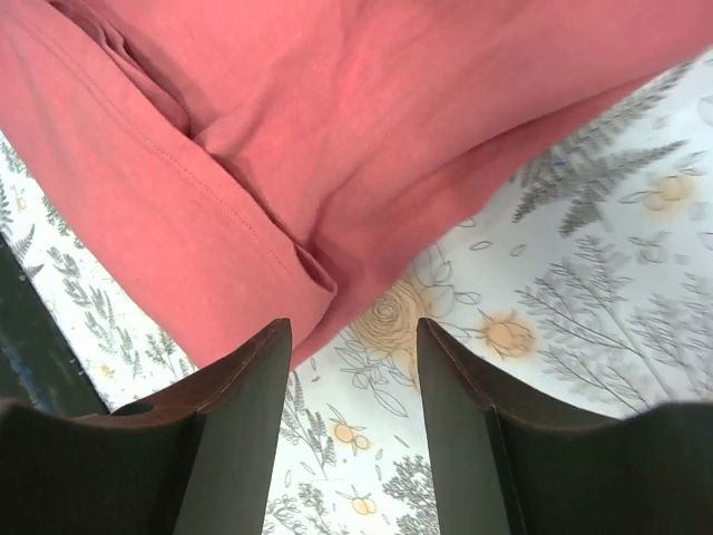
### If the cloth at <627, 356> were shoved to the left across the picture, would it head toward the edge or the middle?
the middle

### To move the cloth at <627, 356> farther from the frame's centre, would a left or right pan of the camera help?
left

